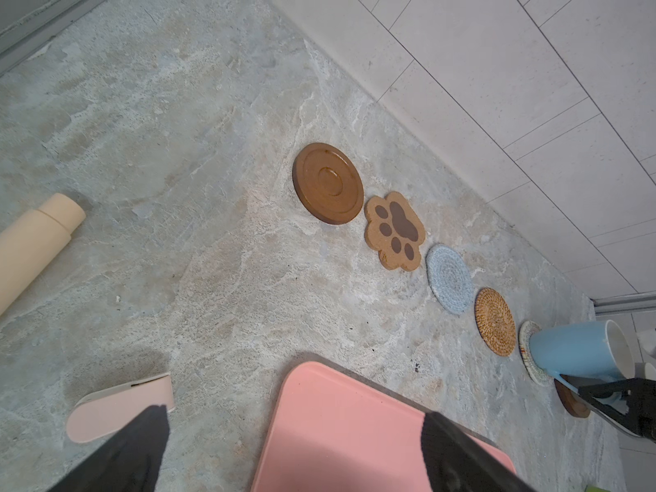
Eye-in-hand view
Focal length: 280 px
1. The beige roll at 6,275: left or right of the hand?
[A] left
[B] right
[A] left
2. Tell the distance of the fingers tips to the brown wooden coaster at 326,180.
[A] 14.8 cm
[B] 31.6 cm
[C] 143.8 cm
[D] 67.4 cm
[B] 31.6 cm
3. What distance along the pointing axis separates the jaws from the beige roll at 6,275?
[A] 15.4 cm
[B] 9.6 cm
[B] 9.6 cm
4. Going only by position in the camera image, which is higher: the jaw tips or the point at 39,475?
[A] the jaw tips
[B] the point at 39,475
[A] the jaw tips
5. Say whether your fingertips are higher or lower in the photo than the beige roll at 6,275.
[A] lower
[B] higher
[A] lower
